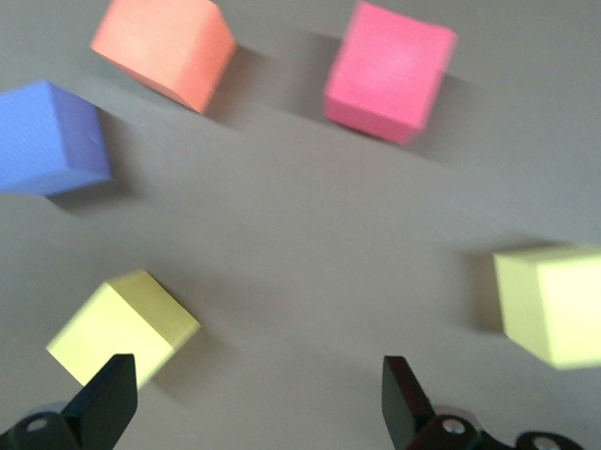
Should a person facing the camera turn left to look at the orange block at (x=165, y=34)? No
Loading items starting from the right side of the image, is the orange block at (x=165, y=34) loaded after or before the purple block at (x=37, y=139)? Before
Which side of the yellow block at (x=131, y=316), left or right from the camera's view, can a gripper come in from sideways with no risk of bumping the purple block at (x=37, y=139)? Right
